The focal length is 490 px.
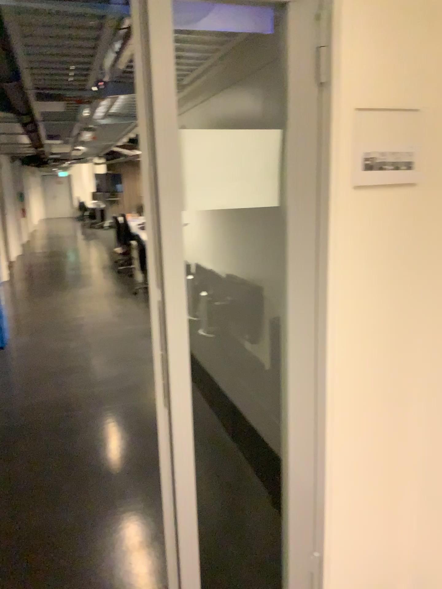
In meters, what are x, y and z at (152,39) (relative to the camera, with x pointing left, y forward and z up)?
(0.17, 1.23, 0.62)

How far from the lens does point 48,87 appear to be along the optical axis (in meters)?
2.91

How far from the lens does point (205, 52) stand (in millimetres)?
2535

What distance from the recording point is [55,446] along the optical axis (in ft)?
9.59

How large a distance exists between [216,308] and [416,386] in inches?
62.2

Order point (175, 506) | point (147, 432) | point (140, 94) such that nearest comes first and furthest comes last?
point (140, 94), point (175, 506), point (147, 432)

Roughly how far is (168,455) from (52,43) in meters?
1.76

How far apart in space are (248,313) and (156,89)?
1689 millimetres

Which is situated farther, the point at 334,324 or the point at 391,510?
the point at 391,510

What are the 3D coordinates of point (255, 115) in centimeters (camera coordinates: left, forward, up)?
(-21, 288, 101)

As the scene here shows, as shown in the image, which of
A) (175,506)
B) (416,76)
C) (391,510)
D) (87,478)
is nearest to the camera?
(416,76)

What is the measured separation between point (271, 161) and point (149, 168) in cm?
34

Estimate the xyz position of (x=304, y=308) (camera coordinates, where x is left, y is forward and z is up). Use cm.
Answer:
(-26, 151, -6)

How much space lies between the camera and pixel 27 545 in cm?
213

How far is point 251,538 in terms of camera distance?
2.15 meters

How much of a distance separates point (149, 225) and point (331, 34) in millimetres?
698

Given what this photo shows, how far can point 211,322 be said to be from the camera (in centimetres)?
300

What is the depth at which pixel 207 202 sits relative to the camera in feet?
4.52

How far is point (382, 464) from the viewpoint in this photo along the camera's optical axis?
1.70m

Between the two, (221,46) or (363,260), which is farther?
(221,46)

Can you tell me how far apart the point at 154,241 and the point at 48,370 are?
122 inches

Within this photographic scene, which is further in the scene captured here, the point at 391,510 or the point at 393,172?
the point at 391,510

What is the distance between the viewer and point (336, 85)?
1.35 metres
